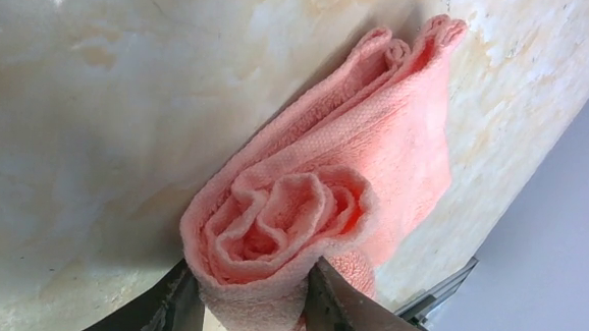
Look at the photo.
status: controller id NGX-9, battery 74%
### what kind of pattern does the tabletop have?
marble-like with tan blotches

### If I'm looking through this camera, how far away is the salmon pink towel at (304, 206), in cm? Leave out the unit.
12.9

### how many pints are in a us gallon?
there are 8 pints in a us gallon.

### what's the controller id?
NGX-9

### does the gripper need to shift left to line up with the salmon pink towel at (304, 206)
no

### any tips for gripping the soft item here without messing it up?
pinch it gently across several layers so it doesn't unroll or slip out.

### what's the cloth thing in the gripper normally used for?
drying or wiping things

